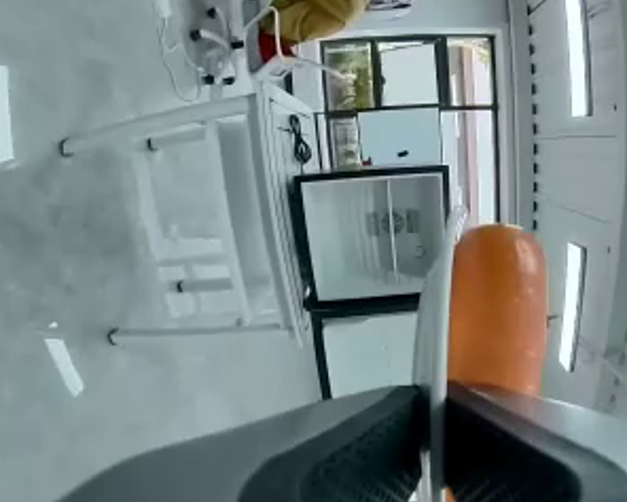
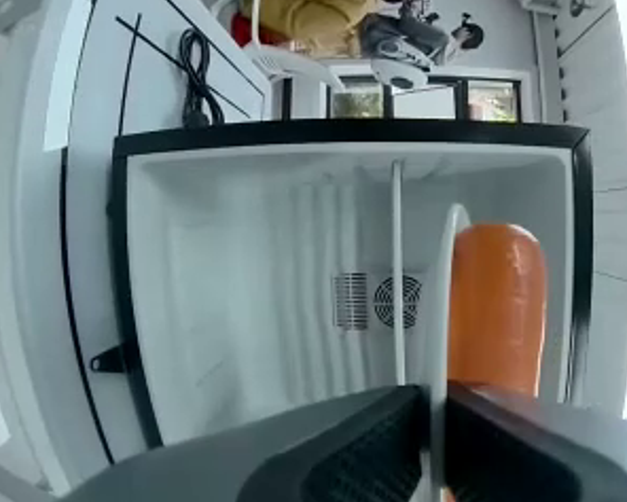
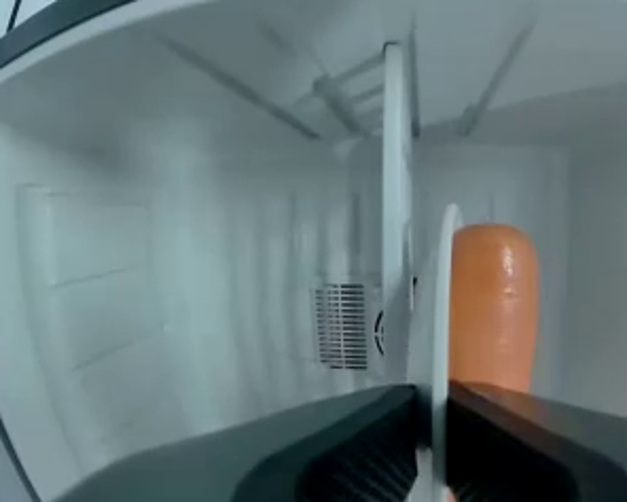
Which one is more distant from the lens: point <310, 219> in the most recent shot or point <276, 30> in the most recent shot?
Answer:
I think point <310, 219> in the most recent shot.
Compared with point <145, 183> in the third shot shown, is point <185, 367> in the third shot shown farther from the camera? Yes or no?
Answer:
yes
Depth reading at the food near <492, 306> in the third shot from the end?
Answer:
That's 0.10 m.
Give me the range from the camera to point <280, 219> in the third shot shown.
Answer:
It's about 0.31 m away.
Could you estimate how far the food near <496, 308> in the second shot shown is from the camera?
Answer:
It's roughly 0.10 m from the lens.
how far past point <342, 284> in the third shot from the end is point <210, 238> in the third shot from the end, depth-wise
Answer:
Estimated 0.92 m.
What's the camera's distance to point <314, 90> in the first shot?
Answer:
3.62 m.
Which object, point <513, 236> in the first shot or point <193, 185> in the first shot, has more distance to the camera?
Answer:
Point <193, 185> in the first shot sits farther back.
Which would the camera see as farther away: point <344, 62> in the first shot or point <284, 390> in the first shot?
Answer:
It would be point <344, 62> in the first shot.
